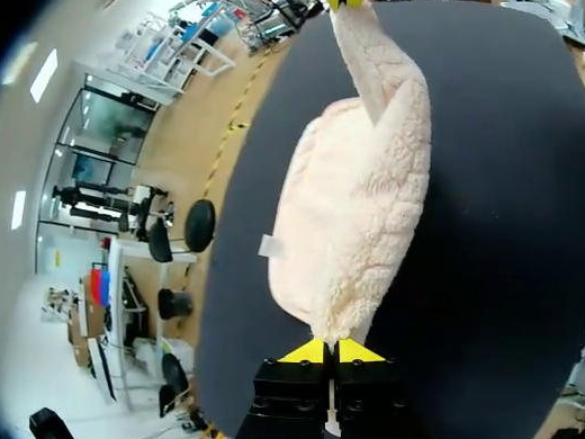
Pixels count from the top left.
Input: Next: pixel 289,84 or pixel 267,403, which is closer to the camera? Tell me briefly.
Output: Closer: pixel 267,403
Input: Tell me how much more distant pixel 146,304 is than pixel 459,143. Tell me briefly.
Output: Just about 1983 mm.
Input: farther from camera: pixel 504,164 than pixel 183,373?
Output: No.
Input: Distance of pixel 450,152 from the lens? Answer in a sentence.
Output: Pixel 450,152 sits about 254 mm away.
